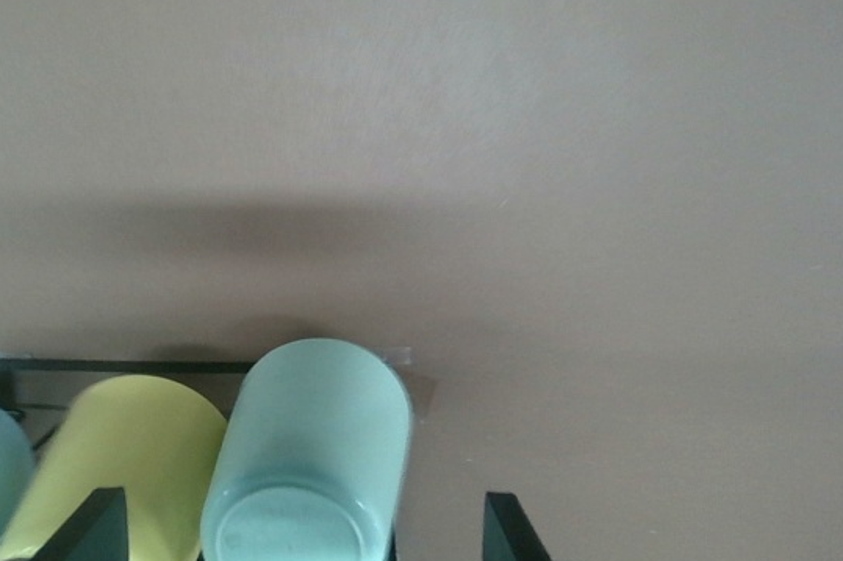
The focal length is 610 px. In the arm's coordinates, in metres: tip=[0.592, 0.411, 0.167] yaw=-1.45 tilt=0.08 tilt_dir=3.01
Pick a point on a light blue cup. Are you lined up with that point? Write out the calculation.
Light blue cup: pixel (307, 482)
Spot straight below the gripper: (315, 476)
Gap right in the picture ~ -0.002 m
Gap up in the picture ~ -0.001 m
Picture right, in the arm's axes = (cos(yaw), sin(yaw)) = (cos(-1.45), sin(-1.45)) = (0.121, -0.993)
Picture up, in the arm's axes = (-sin(yaw), cos(yaw)) = (0.993, 0.121)
Move = gap right * picture right + gap up * picture up = -0.002 * (0.121, -0.993) + (-0.001) * (0.993, 0.121) = (-0.001, 0.002) m
New position = tip + move = (0.592, 0.411) + (-0.001, 0.002) = (0.591, 0.413) m
Length of the move = sqrt((-0.001)**2 + 0.002**2) = 0.002 m
Lined up (within 0.02 m)? 0.002 < 0.02, so yes
